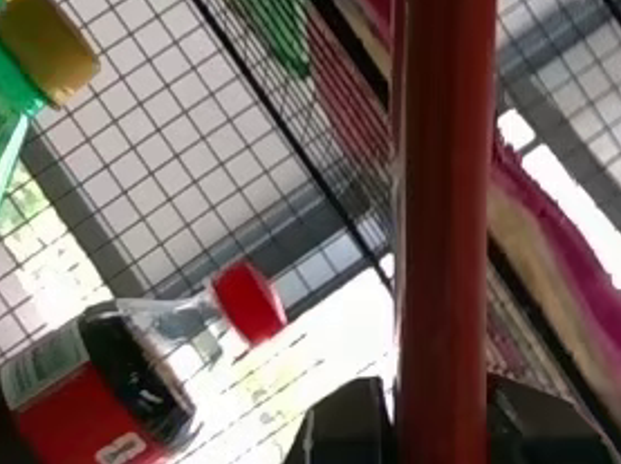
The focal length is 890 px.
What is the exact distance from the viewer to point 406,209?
0.248ft

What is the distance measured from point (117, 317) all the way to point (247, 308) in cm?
4.4

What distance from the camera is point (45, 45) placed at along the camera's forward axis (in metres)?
0.244

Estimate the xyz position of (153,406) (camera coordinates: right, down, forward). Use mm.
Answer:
(-51, 58, 288)

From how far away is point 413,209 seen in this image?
0.075 meters

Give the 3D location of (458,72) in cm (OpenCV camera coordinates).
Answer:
(1.2, -1.3, 7.6)

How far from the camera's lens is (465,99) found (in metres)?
0.075

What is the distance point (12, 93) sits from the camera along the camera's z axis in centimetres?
24.6

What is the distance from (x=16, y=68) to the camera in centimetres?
24.4

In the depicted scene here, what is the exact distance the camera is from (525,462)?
7.4 cm

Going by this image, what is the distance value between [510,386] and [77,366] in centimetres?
22.1

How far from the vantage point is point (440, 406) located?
0.072 metres

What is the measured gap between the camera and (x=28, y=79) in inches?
9.63

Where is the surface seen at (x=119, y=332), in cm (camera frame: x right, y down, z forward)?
(-6.3, 3.4, 29.2)
